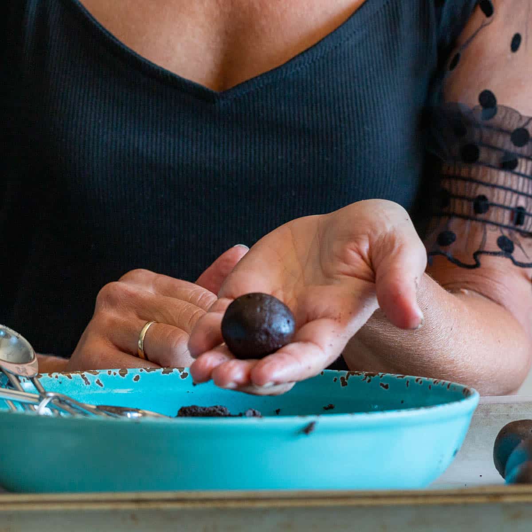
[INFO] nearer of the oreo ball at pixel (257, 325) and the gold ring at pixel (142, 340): oreo ball
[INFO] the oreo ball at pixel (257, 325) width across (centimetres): 3.1
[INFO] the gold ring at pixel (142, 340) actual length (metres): 0.021
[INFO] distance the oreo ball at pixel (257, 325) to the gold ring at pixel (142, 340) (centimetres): 16.0
